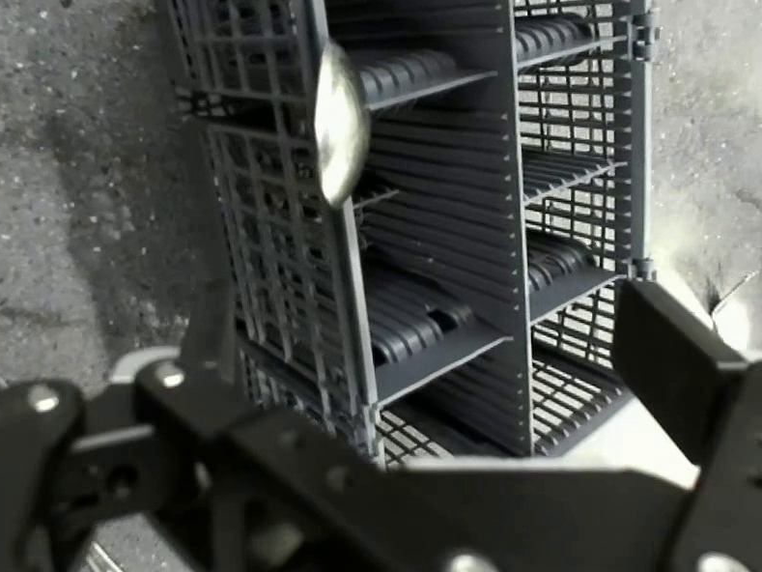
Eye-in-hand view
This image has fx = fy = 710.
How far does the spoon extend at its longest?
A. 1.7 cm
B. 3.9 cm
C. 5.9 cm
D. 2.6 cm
B

